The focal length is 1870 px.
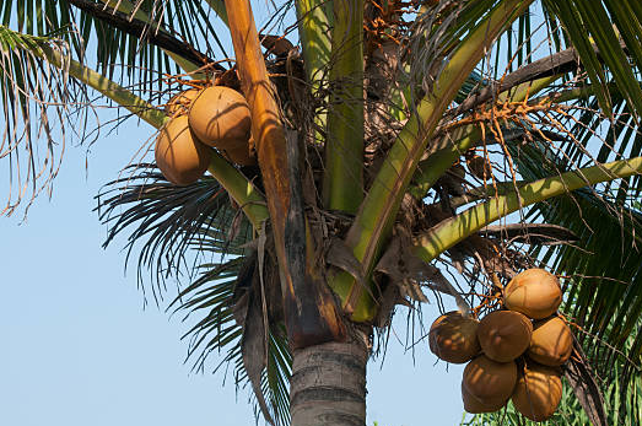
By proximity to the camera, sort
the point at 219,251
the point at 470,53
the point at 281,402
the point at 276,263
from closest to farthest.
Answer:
the point at 470,53, the point at 276,263, the point at 219,251, the point at 281,402

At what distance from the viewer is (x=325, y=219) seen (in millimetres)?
5367

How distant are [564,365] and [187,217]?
5.62ft

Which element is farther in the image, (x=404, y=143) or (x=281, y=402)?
(x=281, y=402)

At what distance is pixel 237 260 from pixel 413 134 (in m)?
2.45

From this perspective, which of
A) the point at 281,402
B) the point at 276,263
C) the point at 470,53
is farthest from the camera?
the point at 281,402

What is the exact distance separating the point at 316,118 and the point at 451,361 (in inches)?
34.5

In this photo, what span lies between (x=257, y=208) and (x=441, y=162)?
63 cm

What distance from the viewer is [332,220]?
5.36 m

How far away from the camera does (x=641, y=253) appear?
7.55 meters

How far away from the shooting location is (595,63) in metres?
4.93

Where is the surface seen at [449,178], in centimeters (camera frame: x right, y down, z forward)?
(42, -11, 609)

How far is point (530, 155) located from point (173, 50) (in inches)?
102

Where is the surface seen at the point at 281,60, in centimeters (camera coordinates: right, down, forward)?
(-12, -46, 569)

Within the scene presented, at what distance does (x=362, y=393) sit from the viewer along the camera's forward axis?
16.8 feet

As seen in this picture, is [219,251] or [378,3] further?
[219,251]

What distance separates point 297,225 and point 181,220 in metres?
1.92

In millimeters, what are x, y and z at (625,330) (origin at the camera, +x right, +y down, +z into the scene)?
(1195, 463, 7356)

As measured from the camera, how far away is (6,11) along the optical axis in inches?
283

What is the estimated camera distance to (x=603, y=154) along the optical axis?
787 centimetres

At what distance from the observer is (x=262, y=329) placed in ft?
18.5

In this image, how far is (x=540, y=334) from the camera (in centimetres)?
554

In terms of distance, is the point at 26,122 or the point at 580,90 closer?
the point at 26,122
